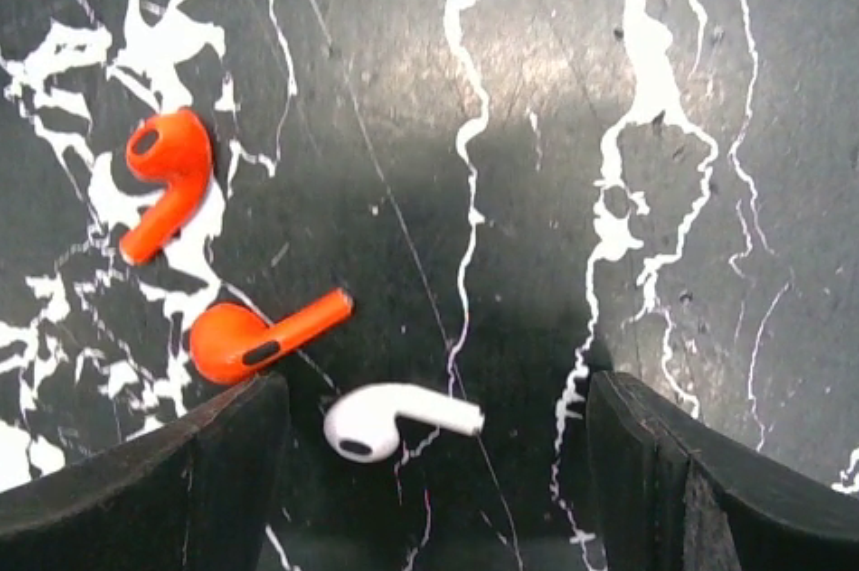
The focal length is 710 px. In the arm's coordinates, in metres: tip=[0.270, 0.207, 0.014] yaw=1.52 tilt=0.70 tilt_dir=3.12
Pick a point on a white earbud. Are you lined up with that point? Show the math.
White earbud: pixel (362, 434)
Going straight down, the gripper lands at: (437, 379)
Error right in the picture: about -0.015 m
Error up in the picture: about -0.011 m
Picture right, in the arm's axes = (cos(yaw), sin(yaw)) = (cos(1.52), sin(1.52)) = (0.051, 0.999)
Picture up, in the arm's axes = (-sin(yaw), cos(yaw)) = (-0.999, 0.051)
Move = error right * picture right + error up * picture up = -0.015 * (0.051, 0.999) + (-0.011) * (-0.999, 0.051) = (0.010, -0.016) m
New position = tip + move = (0.270, 0.207) + (0.010, -0.016) = (0.280, 0.191) m
Length of the move = sqrt(0.010^2 + (-0.016)^2) = 0.019 m
Lined up (within 0.02 m)? 0.019 < 0.02, so yes
